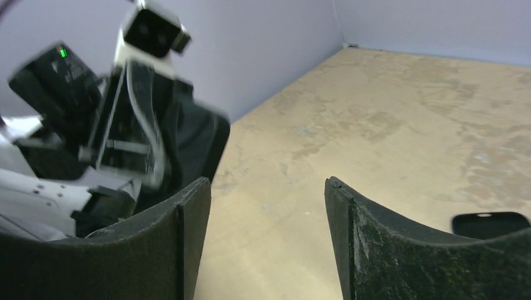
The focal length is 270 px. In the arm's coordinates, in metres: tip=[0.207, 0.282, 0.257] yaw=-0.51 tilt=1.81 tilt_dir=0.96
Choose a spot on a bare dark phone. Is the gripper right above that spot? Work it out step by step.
Bare dark phone: pixel (483, 225)
Going straight down, the gripper lands: below the image
Error right in the image ≈ 0.175 m
Error up in the image ≈ 0.092 m
Image right, in the arm's axes = (cos(yaw), sin(yaw)) = (cos(-0.51), sin(-0.51)) = (0.873, -0.488)
Image up, in the arm's axes = (-sin(yaw), cos(yaw)) = (0.488, 0.873)
Move = error right × image right + error up × image up = 0.175 × (0.873, -0.488) + 0.092 × (0.488, 0.873) = (0.198, -0.005) m
New position = tip + move = (0.207, 0.282) + (0.198, -0.005) = (0.405, 0.277) m
Distance to move = √(0.198² + (-0.005)²) = 0.198 m
Lined up (within 0.02 m)? 0.198 ≥ 0.02, so no
